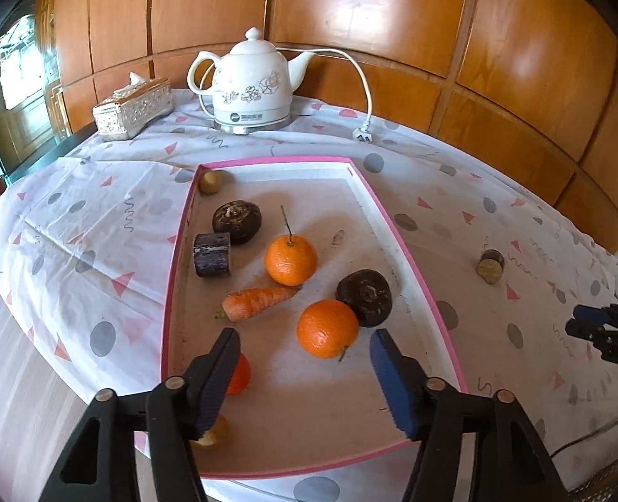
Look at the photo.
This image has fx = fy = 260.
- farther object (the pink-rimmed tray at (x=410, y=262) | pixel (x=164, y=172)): pixel (x=164, y=172)
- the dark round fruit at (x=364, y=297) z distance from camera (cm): 17.9
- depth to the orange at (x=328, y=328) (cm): 14.9
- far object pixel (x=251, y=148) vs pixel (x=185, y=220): pixel (x=251, y=148)
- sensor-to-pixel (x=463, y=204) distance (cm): 34.9
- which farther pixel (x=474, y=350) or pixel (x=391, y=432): pixel (x=474, y=350)
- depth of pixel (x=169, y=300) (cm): 15.6
